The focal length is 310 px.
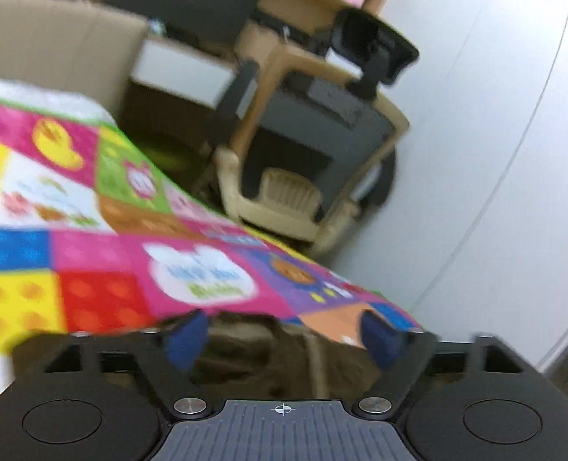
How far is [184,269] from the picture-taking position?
14.84 inches

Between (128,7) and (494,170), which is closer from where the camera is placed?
(494,170)

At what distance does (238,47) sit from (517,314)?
159.6cm

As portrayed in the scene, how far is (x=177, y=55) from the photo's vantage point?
94.3 centimetres

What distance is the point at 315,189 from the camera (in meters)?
0.963

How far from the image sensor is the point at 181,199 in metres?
0.748

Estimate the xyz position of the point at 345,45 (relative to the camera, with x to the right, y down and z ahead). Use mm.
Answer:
(162, -491, 710)

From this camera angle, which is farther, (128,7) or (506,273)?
(128,7)

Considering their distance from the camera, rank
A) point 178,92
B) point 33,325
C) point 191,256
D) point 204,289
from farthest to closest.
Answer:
1. point 178,92
2. point 191,256
3. point 204,289
4. point 33,325

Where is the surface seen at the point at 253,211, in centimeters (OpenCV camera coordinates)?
(-8.6, -5.5, 89.1)

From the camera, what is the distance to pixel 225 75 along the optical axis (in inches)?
40.45

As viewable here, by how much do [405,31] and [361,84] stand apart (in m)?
0.725

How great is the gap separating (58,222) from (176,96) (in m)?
1.011

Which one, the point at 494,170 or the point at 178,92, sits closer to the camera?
the point at 494,170

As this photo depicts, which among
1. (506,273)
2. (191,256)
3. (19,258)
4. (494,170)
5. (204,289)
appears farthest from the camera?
(494,170)

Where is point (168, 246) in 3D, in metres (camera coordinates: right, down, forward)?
(-0.161, 0.022, 0.413)

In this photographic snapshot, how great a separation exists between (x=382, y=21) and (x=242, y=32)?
84.3cm

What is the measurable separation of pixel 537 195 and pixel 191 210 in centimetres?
83.8

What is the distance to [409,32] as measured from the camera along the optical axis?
3.510 feet

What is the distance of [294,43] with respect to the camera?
1.476 m

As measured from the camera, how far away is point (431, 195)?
33.38 inches

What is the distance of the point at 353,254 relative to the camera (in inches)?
43.01

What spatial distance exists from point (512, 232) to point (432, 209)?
27.4cm
